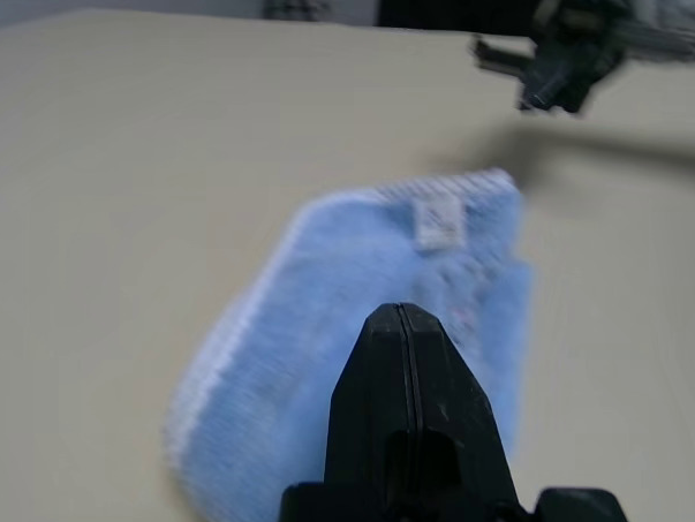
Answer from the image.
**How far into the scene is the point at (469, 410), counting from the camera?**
It's 8.4 centimetres away.

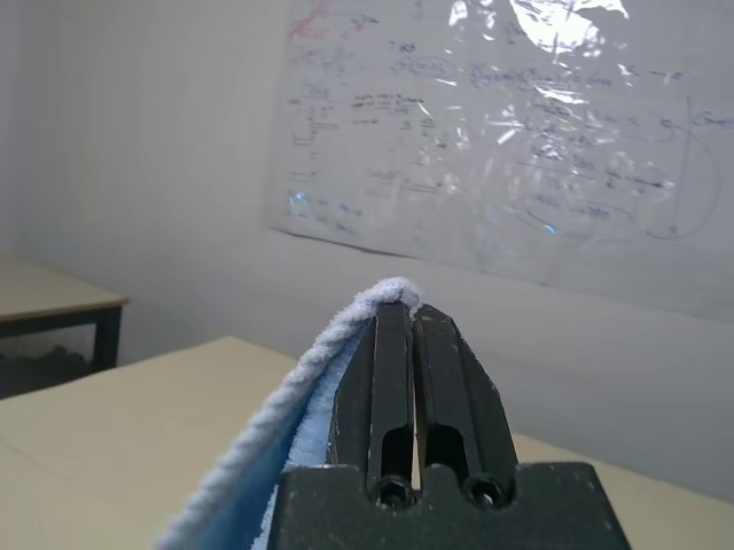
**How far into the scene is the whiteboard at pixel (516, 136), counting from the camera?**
It's 85.2 centimetres away.

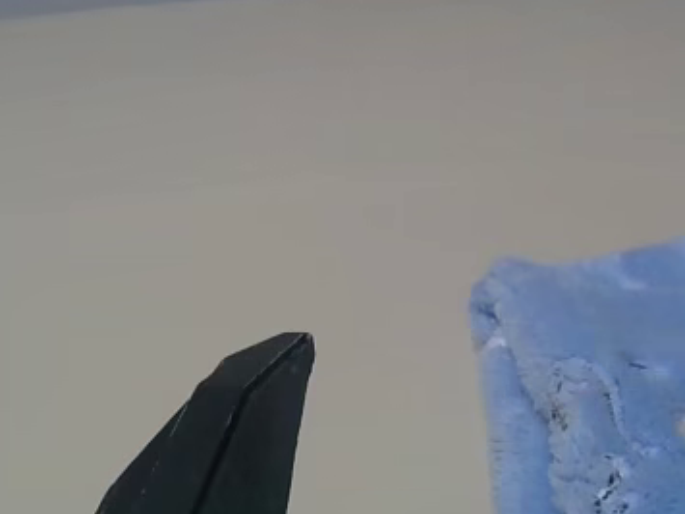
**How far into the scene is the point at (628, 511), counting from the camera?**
It's 18.2 centimetres away.

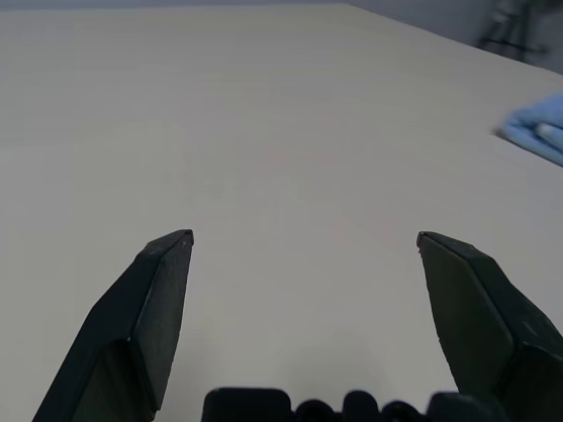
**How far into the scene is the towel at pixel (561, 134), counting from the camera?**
It's 42.8 centimetres away.

